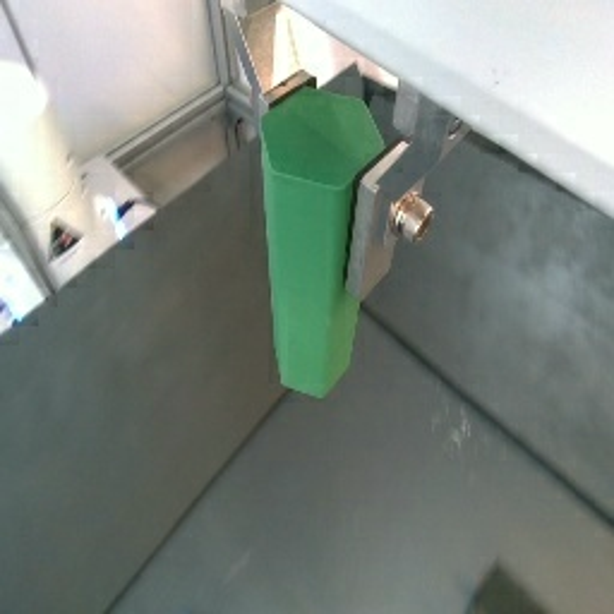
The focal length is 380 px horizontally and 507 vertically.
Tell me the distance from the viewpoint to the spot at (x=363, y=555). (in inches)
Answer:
14.7 in
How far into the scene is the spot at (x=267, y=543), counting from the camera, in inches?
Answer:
14.9 in
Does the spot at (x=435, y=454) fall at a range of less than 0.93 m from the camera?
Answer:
Yes
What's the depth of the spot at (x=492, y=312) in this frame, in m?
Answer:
0.432 m
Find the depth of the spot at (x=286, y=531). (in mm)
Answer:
385 mm
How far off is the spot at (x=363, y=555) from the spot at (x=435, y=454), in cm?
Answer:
11.8 cm
